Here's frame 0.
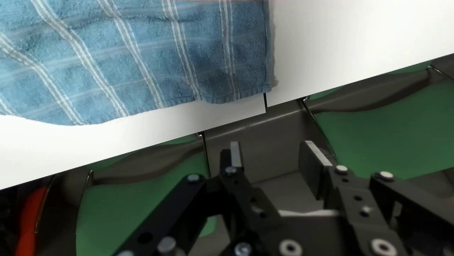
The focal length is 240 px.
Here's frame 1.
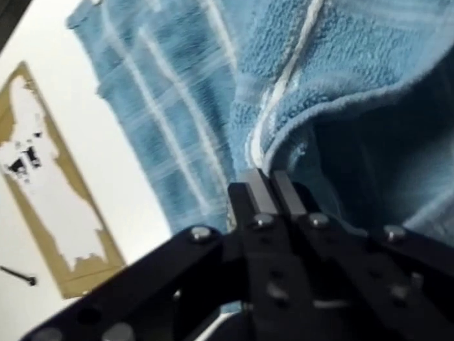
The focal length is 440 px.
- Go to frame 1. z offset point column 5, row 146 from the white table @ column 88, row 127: 138 mm
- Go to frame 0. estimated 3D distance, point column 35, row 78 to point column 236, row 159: 301 mm
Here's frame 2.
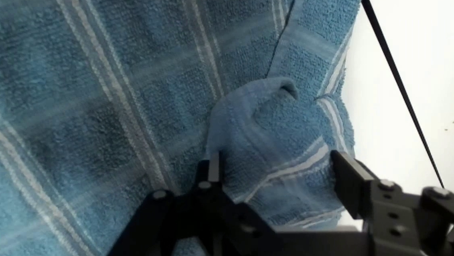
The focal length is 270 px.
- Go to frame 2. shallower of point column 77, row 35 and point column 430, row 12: Point column 77, row 35
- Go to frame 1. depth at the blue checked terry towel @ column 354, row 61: 189 mm
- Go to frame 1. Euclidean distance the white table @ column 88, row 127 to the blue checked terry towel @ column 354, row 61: 339 mm
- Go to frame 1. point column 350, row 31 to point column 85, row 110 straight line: 330 mm
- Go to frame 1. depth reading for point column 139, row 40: 351 mm
